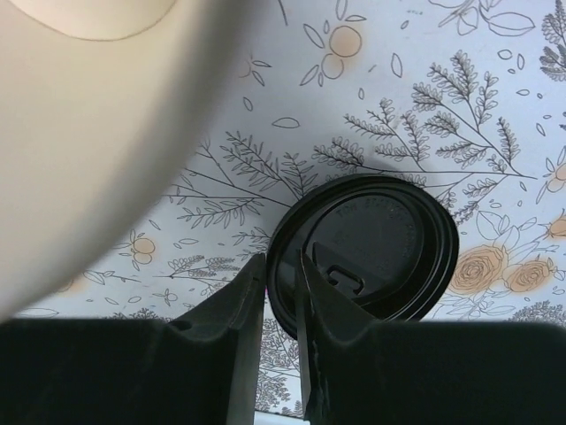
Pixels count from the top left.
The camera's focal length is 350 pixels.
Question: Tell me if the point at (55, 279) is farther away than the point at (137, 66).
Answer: Yes.

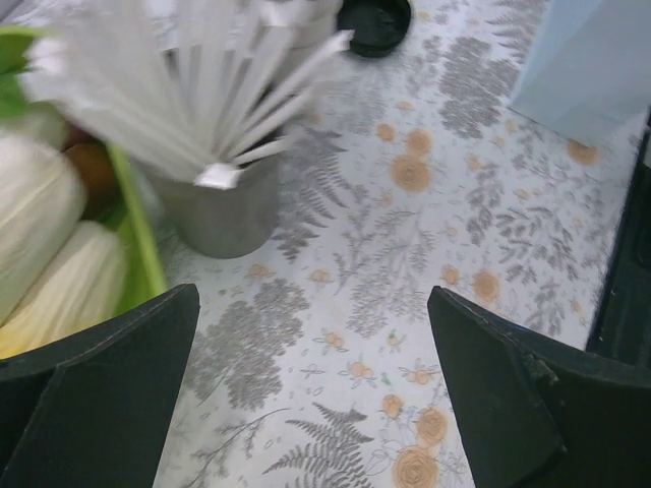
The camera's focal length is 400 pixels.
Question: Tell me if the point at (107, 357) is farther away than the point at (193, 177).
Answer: No.

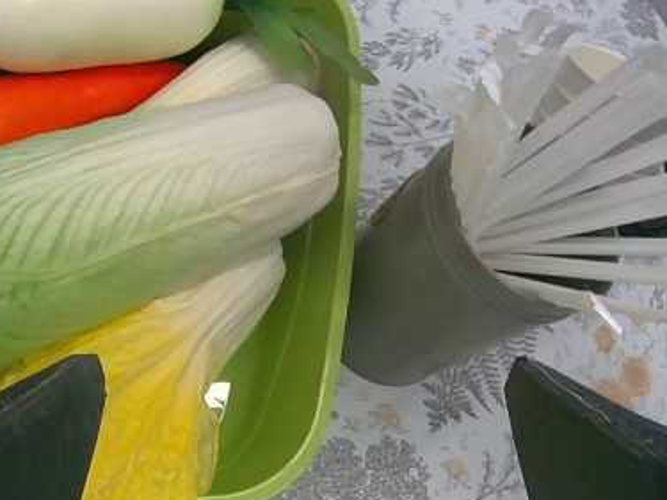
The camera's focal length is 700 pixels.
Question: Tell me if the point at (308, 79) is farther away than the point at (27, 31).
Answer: Yes.

